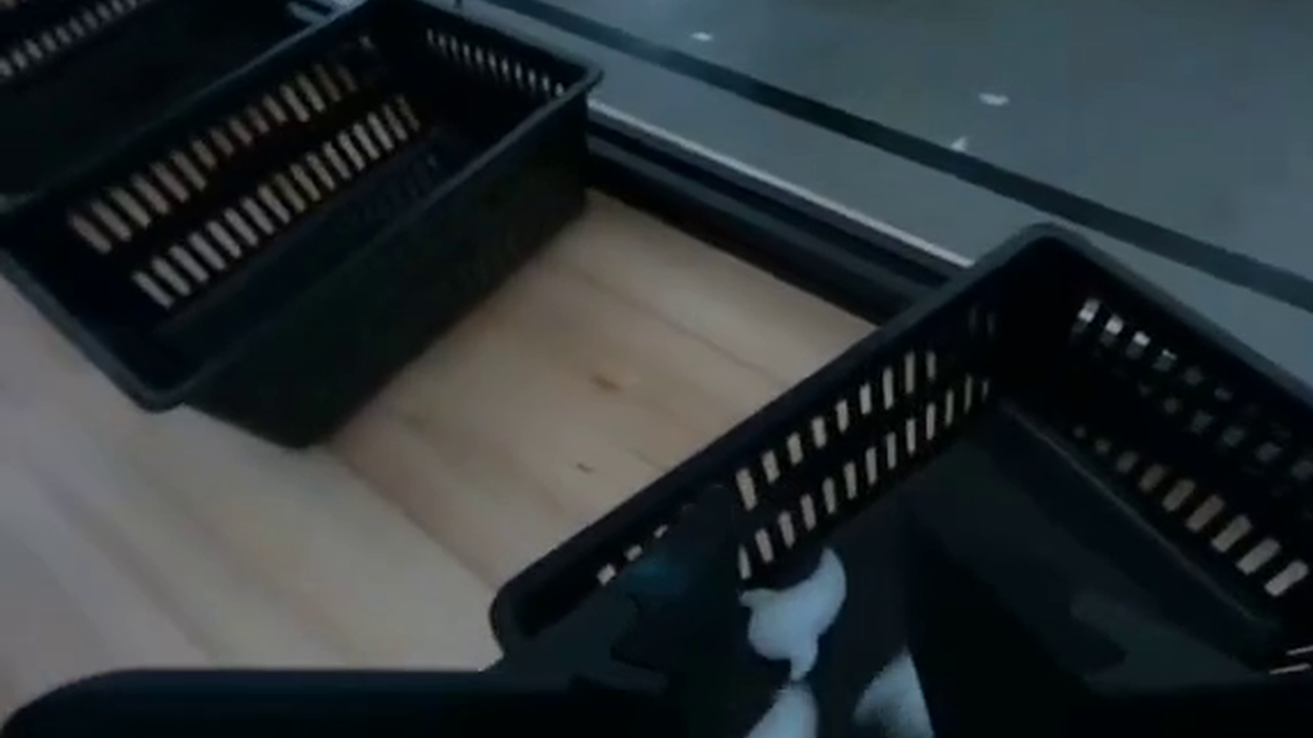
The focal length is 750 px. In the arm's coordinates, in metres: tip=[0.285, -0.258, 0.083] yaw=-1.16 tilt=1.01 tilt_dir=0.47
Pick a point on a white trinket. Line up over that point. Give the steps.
White trinket: at (794, 612)
Where the gripper would land: (820, 683)
Offset right in the picture ≈ -0.005 m
Offset up in the picture ≈ 0.014 m
Picture right, in the arm's axes = (cos(yaw), sin(yaw)) = (cos(-1.16), sin(-1.16)) = (0.399, -0.917)
Picture up, in the arm's axes = (-sin(yaw), cos(yaw)) = (0.917, 0.399)
Move = offset right × picture right + offset up × picture up = -0.005 × (0.399, -0.917) + 0.014 × (0.917, 0.399) = (0.011, 0.010) m
New position = tip + move = (0.285, -0.258) + (0.011, 0.010) = (0.296, -0.248) m
Distance to move = √(0.011² + 0.010²) = 0.015 m
Lined up before moving (within 0.02 m)? 0.015 < 0.02, so yes
